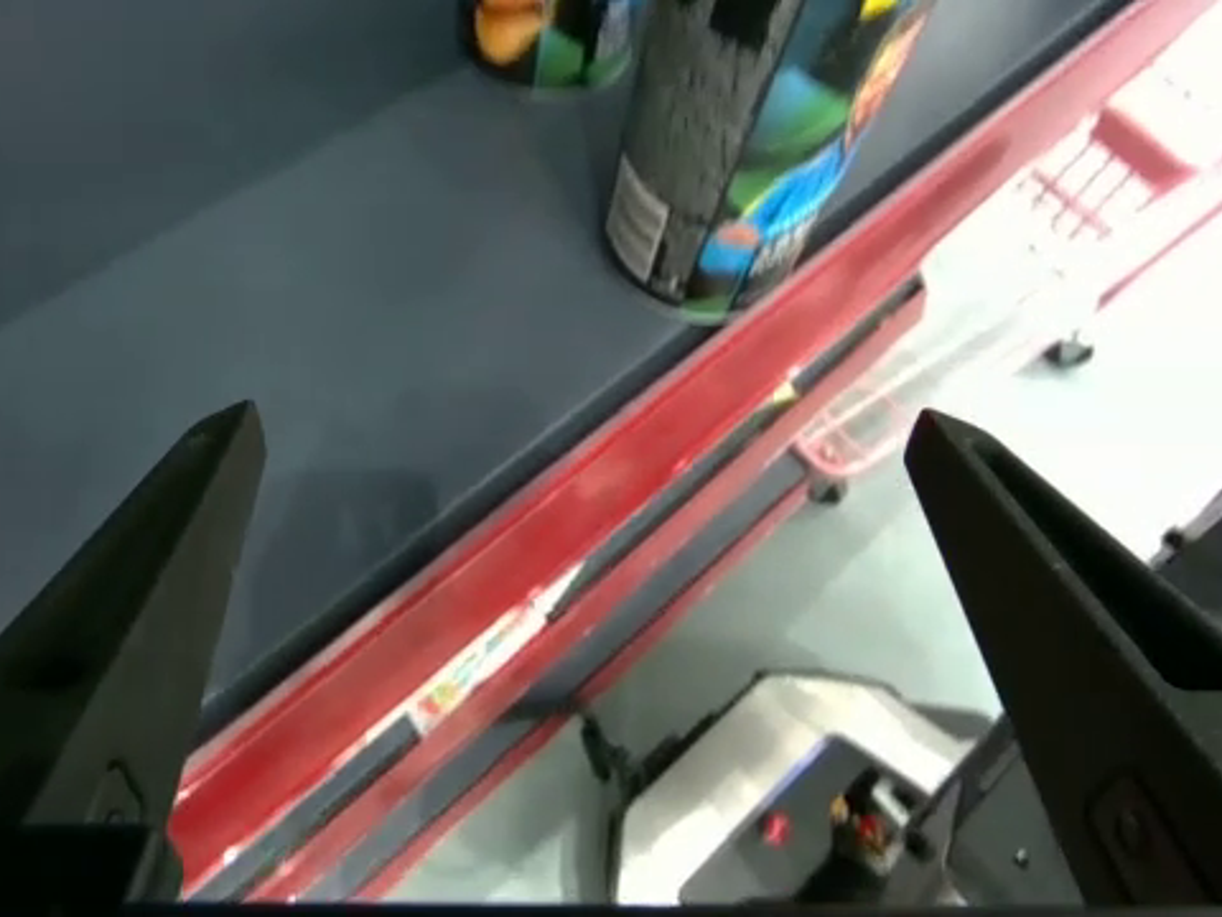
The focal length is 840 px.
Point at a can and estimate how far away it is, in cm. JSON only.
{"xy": [765, 72], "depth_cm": 19.3}
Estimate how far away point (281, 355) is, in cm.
25.6
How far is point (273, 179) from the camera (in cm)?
28.4
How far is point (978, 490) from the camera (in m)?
0.111
